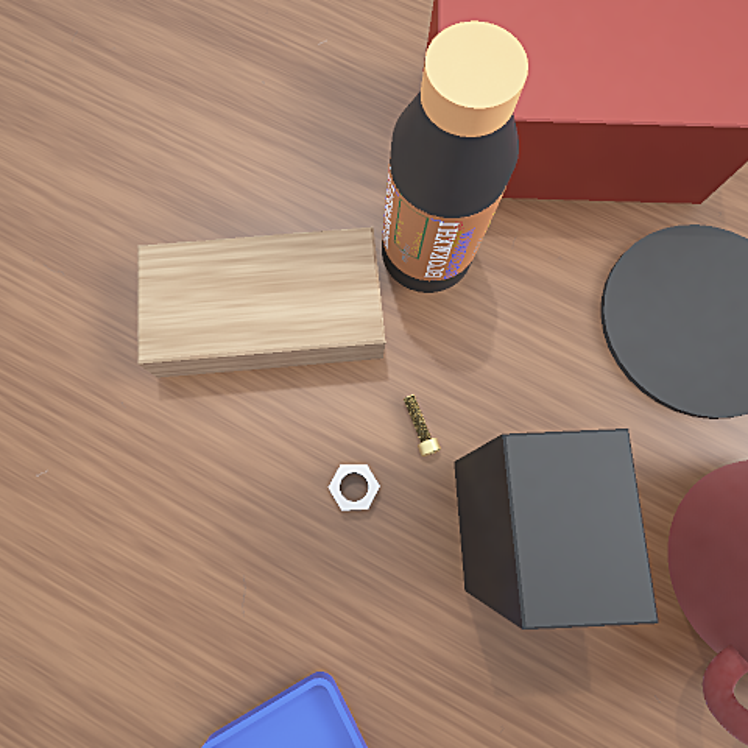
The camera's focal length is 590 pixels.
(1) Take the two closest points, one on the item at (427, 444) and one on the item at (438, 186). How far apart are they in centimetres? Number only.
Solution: 5
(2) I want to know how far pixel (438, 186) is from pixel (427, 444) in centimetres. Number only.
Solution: 11
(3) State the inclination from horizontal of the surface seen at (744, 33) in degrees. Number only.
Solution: 0
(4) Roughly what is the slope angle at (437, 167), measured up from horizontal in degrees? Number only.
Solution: 69
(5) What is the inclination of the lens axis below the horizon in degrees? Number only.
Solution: 76
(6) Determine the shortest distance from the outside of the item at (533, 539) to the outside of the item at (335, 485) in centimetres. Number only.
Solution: 3
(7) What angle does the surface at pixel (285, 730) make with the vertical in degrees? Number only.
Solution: 90
